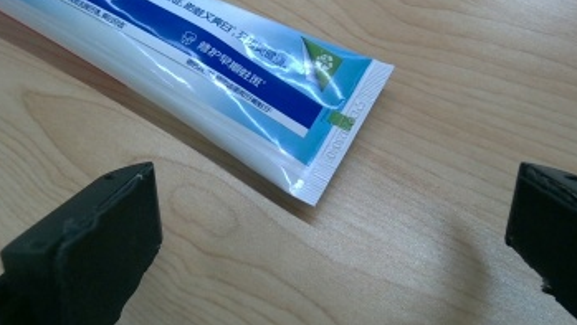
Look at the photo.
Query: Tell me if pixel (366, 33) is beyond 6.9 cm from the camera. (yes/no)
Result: yes
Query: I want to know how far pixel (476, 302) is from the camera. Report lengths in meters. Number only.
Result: 0.103
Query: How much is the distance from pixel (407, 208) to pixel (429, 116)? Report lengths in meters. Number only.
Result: 0.037
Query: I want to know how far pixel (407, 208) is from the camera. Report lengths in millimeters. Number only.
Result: 116
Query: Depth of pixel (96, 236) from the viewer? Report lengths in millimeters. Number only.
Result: 64
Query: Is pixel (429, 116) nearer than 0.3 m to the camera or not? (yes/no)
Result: yes
